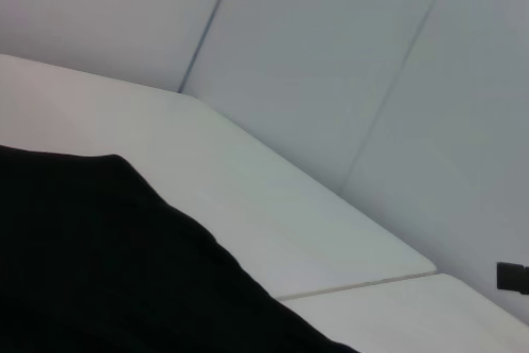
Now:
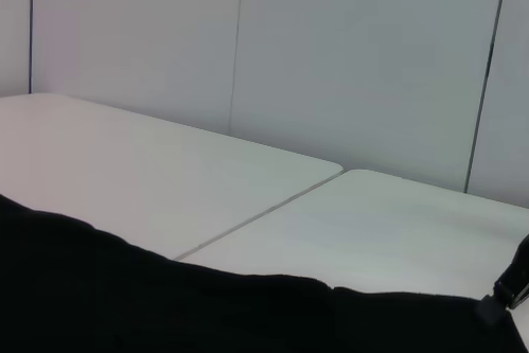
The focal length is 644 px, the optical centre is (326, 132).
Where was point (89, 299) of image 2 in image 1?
[201, 309]
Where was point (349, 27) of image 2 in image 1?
[490, 139]
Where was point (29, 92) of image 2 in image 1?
[179, 91]
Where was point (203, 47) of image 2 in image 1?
[346, 107]
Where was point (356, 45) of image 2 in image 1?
[491, 158]
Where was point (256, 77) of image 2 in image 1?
[383, 152]
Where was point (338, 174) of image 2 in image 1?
[431, 273]
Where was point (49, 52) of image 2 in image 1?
[210, 62]
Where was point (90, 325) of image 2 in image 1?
[198, 335]
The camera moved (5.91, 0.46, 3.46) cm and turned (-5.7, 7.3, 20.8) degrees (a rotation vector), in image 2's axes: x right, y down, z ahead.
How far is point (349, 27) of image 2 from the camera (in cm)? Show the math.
In image 1: (490, 139)
Lens distortion: small
Without the rotation = (490, 139) rotated by (5.7, -7.3, -20.8) degrees = (388, 33)
Shift in x = 388 - 349 = 39 px
Pixels from centre = 388 - 326 = 62 px
Depth = (focal length · move right - pixels from centre · move ahead) / shift = (644 · 5.91 - 62 · 3.46) / 39 = (3806.04 - 214.52) / 39 = 3591.52 / 39 = 92.1 cm
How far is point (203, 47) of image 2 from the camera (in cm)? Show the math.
In image 1: (346, 107)
Lens distortion: small
Without the rotation = (346, 107) rotated by (5.7, -7.3, -20.8) degrees = (243, 53)
Shift in x = 243 - 203 = 40 px
Pixels from centre = 243 - 326 = -83 px
Depth = (focal length · move right - pixels from centre · move ahead) / shift = (644 · 5.91 - (-83) · 3.46) / 40 = (3806.04 - (-287.18)) / 40 = 4093.22 / 40 = 102.3 cm
